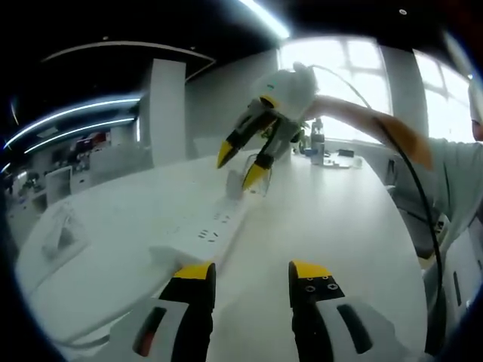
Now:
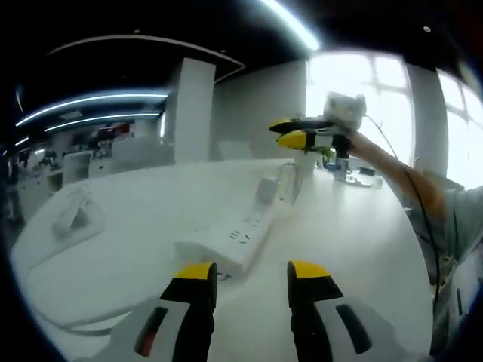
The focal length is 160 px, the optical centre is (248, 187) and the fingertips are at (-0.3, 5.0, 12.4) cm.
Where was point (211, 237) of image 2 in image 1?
[182, 239]
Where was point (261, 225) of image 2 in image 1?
[232, 220]
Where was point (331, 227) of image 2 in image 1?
[312, 213]
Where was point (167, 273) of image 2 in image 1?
[146, 279]
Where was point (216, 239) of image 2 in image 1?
[186, 240]
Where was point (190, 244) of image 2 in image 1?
[164, 248]
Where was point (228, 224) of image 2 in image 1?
[198, 223]
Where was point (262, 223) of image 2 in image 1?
[233, 219]
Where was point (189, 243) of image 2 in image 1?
[162, 247]
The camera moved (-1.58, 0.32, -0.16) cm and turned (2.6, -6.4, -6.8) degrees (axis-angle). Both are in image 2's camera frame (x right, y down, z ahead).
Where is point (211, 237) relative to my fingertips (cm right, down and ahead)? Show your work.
Match in image 1: (182, 239)
Lens distortion: too large to triangulate
Depth by eye ≈ 18.7 cm
Right of the camera ≈ -4.5 cm
Down from the camera ≈ 6.2 cm
Offset = (right, down, depth) - fingertips = (-4.5, 6.2, 18.7) - (-0.3, 5.0, 12.4) = (-4.2, 1.2, 6.3) cm
Would closing now pinch that exact spot? no
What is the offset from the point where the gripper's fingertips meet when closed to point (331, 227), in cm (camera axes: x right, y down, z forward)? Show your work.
Match in image 1: (312, 213)
Lens distortion: too large to triangulate
Depth by eye ≈ 27.6 cm
Right of the camera ≈ 16.3 cm
Down from the camera ≈ 7.7 cm
Offset = (right, down, depth) - fingertips = (16.3, 7.7, 27.6) - (-0.3, 5.0, 12.4) = (16.6, 2.7, 15.2) cm
Would closing now pinch that exact spot? no
